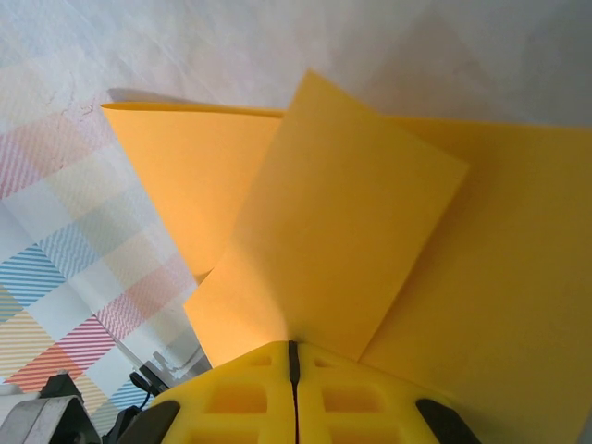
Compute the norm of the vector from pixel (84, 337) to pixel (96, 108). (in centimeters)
71.4
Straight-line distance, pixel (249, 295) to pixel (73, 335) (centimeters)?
71.9
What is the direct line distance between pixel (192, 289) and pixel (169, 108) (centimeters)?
7.7
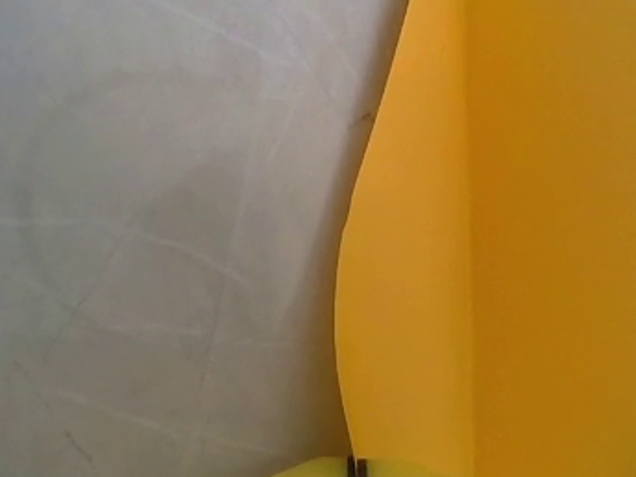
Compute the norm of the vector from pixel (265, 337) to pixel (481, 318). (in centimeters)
3.9
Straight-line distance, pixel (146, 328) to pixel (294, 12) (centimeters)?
4.0
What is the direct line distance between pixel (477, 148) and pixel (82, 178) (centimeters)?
6.1
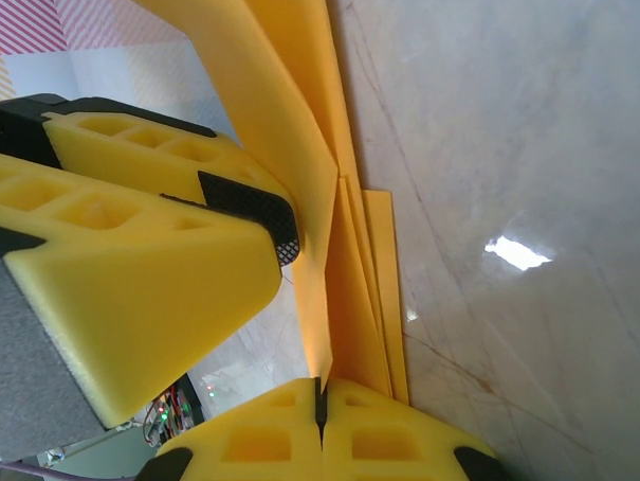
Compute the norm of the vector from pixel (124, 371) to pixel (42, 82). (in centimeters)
62.1
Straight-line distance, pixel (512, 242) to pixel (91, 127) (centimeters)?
9.8
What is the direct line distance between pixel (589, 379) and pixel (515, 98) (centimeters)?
3.2
